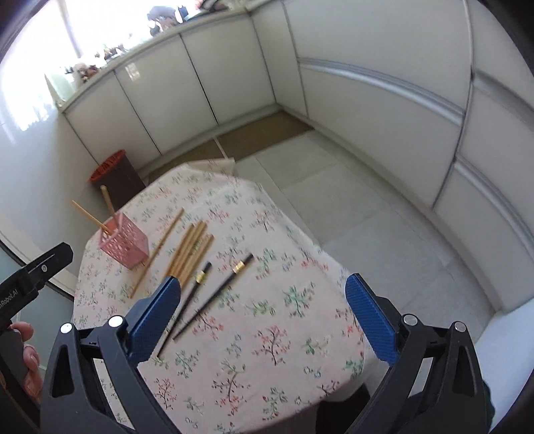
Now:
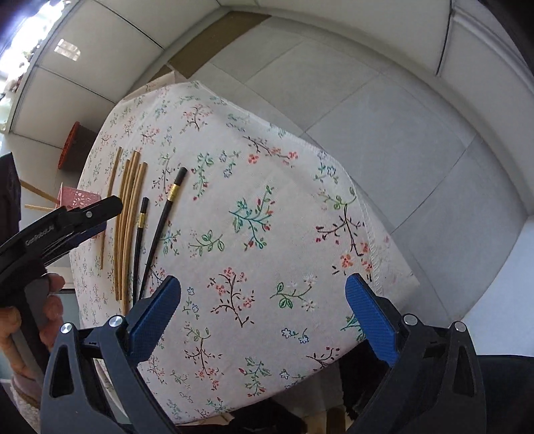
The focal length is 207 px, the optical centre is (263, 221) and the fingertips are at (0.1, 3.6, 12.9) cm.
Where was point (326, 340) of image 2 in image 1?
[332, 375]
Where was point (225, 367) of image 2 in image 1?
[250, 395]
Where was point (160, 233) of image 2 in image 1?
[218, 292]
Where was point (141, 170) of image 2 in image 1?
[208, 239]
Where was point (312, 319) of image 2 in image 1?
[325, 362]
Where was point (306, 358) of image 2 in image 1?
[316, 388]
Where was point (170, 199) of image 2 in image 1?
[235, 271]
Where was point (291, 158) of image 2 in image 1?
[324, 268]
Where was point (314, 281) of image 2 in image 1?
[330, 339]
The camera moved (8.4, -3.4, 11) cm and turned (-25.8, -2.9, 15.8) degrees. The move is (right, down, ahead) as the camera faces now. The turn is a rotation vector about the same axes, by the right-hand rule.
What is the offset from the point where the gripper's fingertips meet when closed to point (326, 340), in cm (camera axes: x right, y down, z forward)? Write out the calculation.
In image 1: (332, 375)
Lens distortion: too large to triangulate
Estimated depth: about 14.1 cm
Right of the camera: about 5.1 cm
Down from the camera: about 9.6 cm
From the fingertips = (right, down, depth) - fingertips = (5.1, 9.6, 14.1) - (0.1, 3.6, 12.9) = (5.0, 6.0, 1.2) cm
Between the fingers? no
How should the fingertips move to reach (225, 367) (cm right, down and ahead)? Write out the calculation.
In image 1: (250, 395)
Lens distortion: too large to triangulate
Estimated depth: about 17.3 cm
Right of the camera: about -4.0 cm
Down from the camera: about 15.2 cm
From the fingertips = (right, down, depth) - fingertips = (-4.0, 15.2, 17.3) - (0.1, 3.6, 12.9) = (-4.1, 11.6, 4.4) cm
Between the fingers? no
